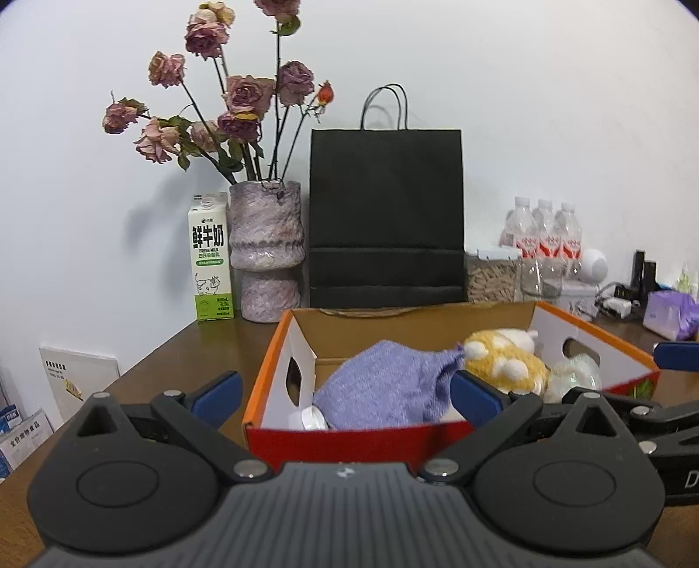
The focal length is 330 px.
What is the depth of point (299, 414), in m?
0.243
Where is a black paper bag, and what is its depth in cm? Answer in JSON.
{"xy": [387, 192], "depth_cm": 51.0}
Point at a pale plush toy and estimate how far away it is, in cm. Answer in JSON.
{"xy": [501, 358], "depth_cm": 28.4}
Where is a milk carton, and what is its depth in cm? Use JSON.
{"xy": [207, 221], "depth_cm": 54.0}
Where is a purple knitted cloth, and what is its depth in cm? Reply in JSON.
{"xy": [394, 385], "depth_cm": 24.6}
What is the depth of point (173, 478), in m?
0.050
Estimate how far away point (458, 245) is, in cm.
51.3
